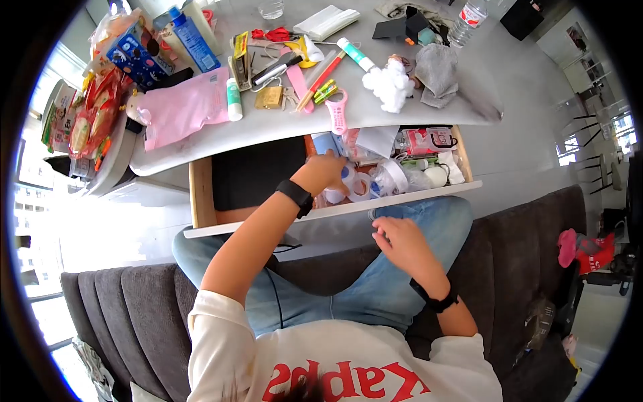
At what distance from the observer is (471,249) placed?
469 millimetres

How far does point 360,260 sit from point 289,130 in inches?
15.44

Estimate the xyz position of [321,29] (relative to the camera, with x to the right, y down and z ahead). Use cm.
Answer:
(-1.6, -40.2, 35.2)

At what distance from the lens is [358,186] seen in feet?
1.449

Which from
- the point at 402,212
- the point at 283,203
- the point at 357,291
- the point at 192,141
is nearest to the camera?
the point at 283,203

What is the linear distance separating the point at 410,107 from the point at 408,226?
23.1cm

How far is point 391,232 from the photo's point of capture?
1.079ft

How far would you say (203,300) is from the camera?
0.182 meters

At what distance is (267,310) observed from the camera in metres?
0.399

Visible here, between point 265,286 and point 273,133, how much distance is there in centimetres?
32.9

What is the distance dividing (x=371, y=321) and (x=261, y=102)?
0.488 metres

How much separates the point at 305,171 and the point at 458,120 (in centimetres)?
34.8

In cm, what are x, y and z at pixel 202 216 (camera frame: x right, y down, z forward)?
(-28.5, 2.8, 40.5)

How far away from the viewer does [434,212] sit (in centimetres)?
46.7

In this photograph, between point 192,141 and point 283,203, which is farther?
point 192,141

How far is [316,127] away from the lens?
0.349 m

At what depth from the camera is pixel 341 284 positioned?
21.45 inches

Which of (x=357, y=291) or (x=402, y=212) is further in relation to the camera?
(x=402, y=212)

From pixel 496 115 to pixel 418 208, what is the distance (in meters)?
0.353

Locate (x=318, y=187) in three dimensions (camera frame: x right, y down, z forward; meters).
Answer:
(-0.015, -0.024, 0.306)

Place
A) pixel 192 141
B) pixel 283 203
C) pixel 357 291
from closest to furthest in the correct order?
pixel 283 203 < pixel 192 141 < pixel 357 291

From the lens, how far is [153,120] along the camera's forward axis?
283 millimetres
